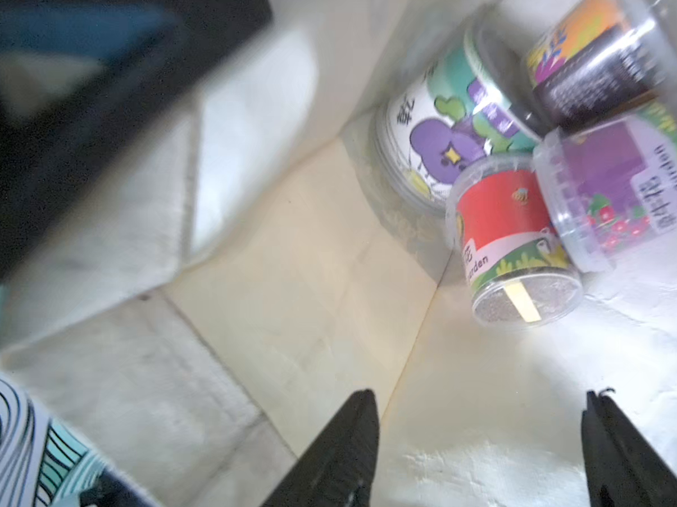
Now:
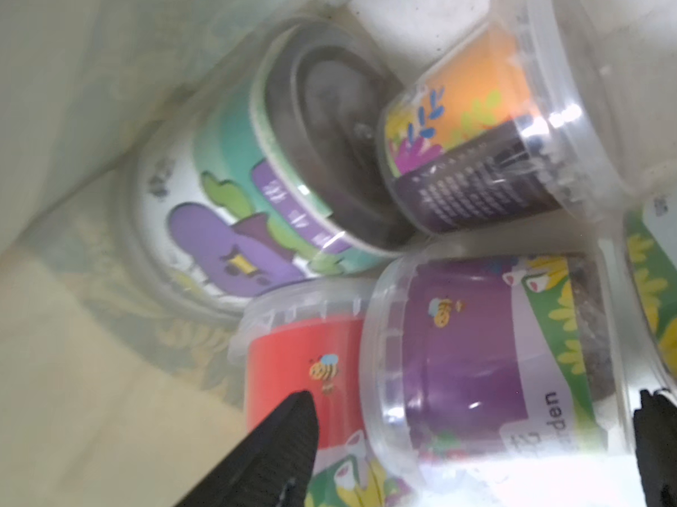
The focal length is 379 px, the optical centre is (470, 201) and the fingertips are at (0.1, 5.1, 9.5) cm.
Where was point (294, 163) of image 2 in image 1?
[491, 76]
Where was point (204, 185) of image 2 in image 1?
[436, 105]
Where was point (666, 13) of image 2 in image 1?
out of view
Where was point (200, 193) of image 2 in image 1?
[434, 111]
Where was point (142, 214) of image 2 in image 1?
[392, 136]
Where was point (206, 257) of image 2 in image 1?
[431, 155]
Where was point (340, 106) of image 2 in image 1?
[499, 64]
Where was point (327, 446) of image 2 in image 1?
[529, 231]
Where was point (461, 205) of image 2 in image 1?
[576, 96]
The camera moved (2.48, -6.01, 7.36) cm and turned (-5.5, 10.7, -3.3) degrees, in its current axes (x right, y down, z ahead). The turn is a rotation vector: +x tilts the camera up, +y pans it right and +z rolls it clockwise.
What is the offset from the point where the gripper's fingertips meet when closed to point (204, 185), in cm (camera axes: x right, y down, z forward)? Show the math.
Same point in image 1: (436, 105)
Lens distortion: small
Without the rotation = (436, 105) rotated by (5.5, -10.7, 3.3) degrees = (367, 57)
Parallax in x = 367 − 204 = 163 px
Pixels from centre = 367 − 470 = -103 px
Depth = (focal length × move right − pixels from centre × move ahead) / parallax = (379 × 2.48 − (-103) × 7.36) / 163 = (939.92 − (-758.08)) / 163 = 1698 / 163 = 10.4 cm
Right of the camera = (x − centre x) × depth / focal length = (204 − 470) × 10.4 / 379 = -7.3 cm
Down from the camera = (y − centre y) × depth / focal length = (185 − 201) × 10.4 / 379 = -0.4 cm
From the fingertips = (right, down, depth) − fingertips = (-7.3, -0.4, 10.4) − (0.1, 5.1, 9.5) = (-7.4, -5.5, 0.9) cm
If I closed now, would that point be between the fingertips? no
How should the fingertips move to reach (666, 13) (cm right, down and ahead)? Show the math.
Same point in image 1: out of view, so can't triangulate
Depth ≈ 11.6 cm
Right of the camera ≈ 6.0 cm
Down from the camera ≈ -5.4 cm
From the fingertips = (right, down, depth) − fingertips = (6.0, -5.4, 11.6) − (0.1, 5.1, 9.5) = (5.9, -10.5, 2.1) cm
If I closed now, would that point be between the fingertips? no
